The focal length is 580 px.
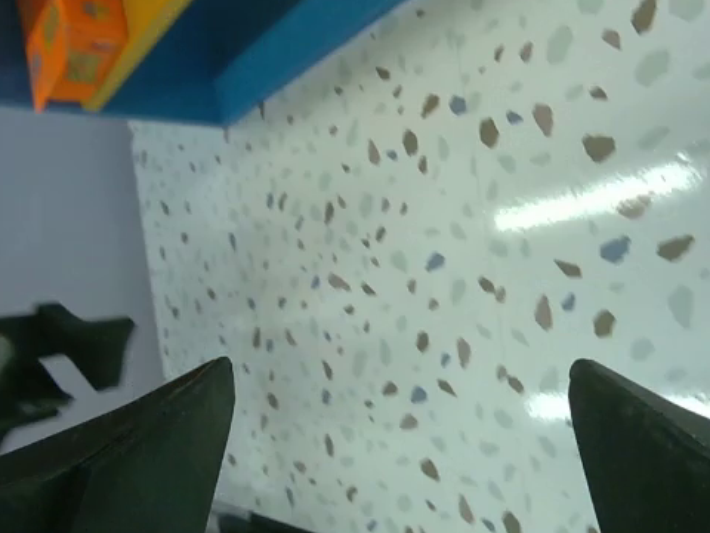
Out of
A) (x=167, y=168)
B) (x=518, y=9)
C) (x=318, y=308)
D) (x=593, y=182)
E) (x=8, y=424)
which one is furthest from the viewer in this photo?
(x=167, y=168)

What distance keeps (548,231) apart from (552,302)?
0.139 ft

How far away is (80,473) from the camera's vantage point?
81 millimetres

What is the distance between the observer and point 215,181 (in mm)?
664

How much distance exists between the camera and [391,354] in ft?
1.492

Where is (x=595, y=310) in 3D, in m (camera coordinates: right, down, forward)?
(0.135, 0.025, 0.317)

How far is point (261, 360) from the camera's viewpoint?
61.5 centimetres

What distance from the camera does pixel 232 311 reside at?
655mm

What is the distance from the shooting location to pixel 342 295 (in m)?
0.498

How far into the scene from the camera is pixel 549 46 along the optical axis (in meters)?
0.332

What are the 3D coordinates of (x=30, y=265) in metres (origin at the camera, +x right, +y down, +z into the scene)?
(-0.417, 0.000, 0.784)

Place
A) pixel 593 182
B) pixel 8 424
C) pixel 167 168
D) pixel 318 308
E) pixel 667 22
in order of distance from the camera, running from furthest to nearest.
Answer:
1. pixel 167 168
2. pixel 318 308
3. pixel 8 424
4. pixel 593 182
5. pixel 667 22

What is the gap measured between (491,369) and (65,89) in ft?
1.298

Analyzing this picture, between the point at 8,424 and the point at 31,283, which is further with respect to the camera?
the point at 31,283

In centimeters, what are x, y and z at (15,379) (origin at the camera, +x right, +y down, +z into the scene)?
(-26.4, 8.9, 47.0)

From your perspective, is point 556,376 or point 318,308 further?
point 318,308

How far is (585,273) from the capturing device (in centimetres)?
32.1

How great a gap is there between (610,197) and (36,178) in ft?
2.455

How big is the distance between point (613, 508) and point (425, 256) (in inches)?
12.29

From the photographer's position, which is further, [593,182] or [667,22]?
[593,182]

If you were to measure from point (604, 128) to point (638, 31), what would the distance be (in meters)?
0.049

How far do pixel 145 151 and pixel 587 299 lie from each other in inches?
26.40

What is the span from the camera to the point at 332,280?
508 mm
